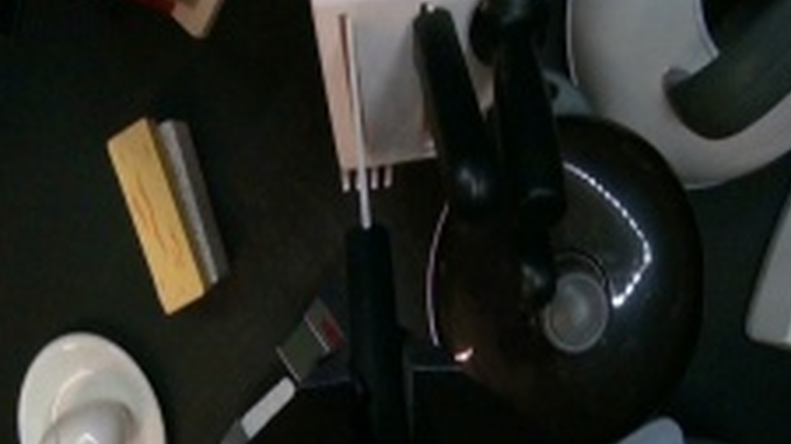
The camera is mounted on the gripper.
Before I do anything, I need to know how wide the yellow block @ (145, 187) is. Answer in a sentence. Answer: I'd say 1.0 in.
